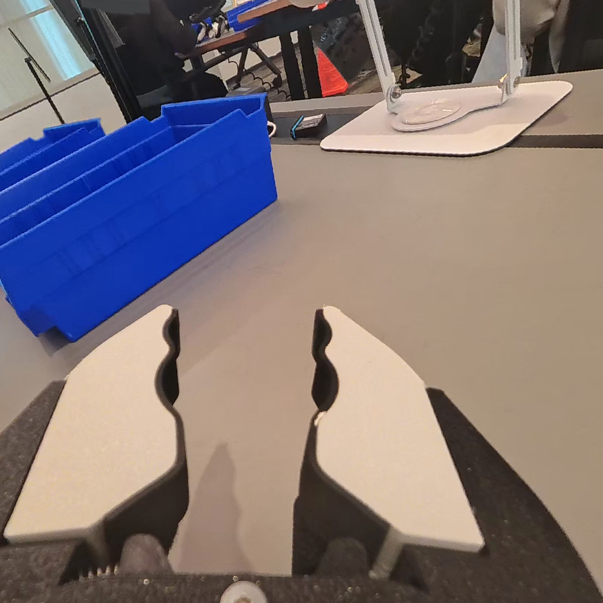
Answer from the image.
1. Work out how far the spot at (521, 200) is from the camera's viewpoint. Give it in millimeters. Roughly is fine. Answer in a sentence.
In this image, the depth of the spot at (521, 200) is roughly 328mm.
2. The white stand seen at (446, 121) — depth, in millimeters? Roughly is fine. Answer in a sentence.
Measured from the camera, the white stand seen at (446, 121) is 467mm away.
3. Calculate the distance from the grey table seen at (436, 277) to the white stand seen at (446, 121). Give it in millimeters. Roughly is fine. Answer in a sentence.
The segment joining the grey table seen at (436, 277) and the white stand seen at (446, 121) has a length of 262mm.
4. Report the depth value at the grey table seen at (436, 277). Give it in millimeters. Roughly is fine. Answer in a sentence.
The grey table seen at (436, 277) lies at roughly 281mm from the camera.
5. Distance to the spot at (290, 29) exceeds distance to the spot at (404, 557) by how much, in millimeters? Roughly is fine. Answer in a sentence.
The spot at (290, 29) sits deeper in the scene than the spot at (404, 557), by 2023mm.
